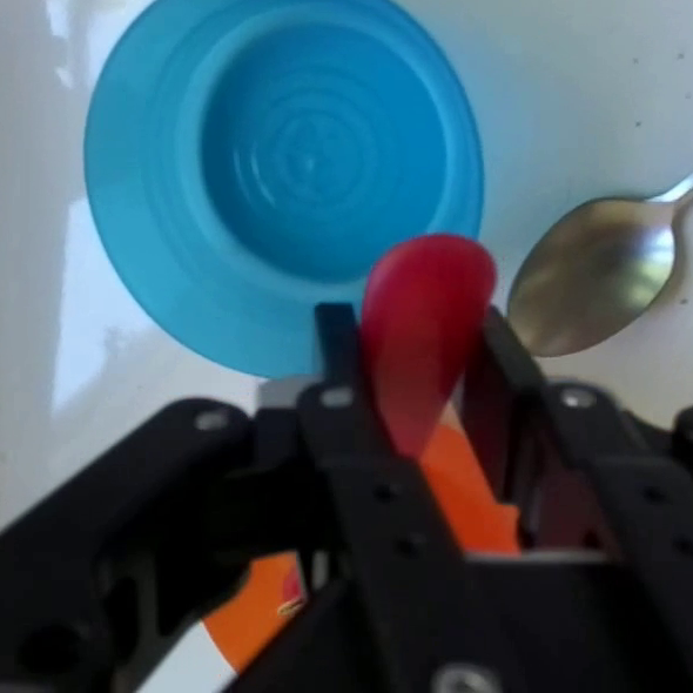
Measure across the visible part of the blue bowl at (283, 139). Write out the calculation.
Actual size ~ 11.7 cm
Edge pixels: (121, 278), (422, 29)
Apparent size = sqrt((422 - 121)**2 + (278 - 29)**2) = 391 px
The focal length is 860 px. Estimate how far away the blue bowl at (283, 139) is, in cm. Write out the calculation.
Distance from the camera = focal length * actual size / apparent size = 860 * 11.7 / 391 = 25.7 cm
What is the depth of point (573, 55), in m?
0.240
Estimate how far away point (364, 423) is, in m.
0.121
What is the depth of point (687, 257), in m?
0.243
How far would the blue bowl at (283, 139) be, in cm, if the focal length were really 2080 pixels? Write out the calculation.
Distance from the camera = focal length * actual size / apparent size = 2080 * 11.7 / 391 = 62.2 cm
